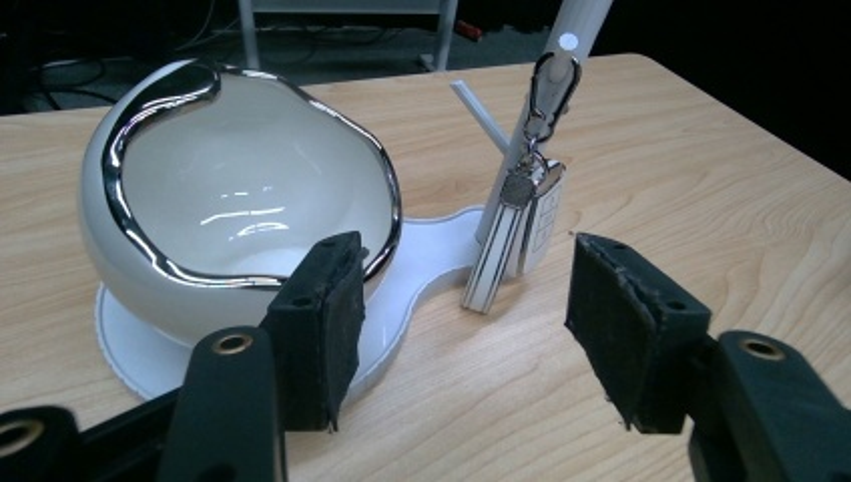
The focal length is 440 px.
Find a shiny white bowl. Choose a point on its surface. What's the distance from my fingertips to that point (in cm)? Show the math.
Where the fingertips would meet: at (465, 266), depth ≈ 11.2 cm
Shiny white bowl: at (235, 173), depth ≈ 23.5 cm
Forward = object depth - fingertip depth = 23.5 - 11.2 = 12.3 cm
Right of the fingertips ≈ -11.2 cm
Down from the fingertips ≈ -4.3 cm
Straight-line distance = sqrt(forward^2 + right^2 + down^2) = sqrt(12.3^2 + (-11.2)^2 + (-4.3)^2) = 17.2 cm
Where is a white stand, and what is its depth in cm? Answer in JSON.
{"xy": [438, 248], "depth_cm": 28.5}
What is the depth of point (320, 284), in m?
0.08
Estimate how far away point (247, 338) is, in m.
0.07
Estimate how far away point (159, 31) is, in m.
1.39
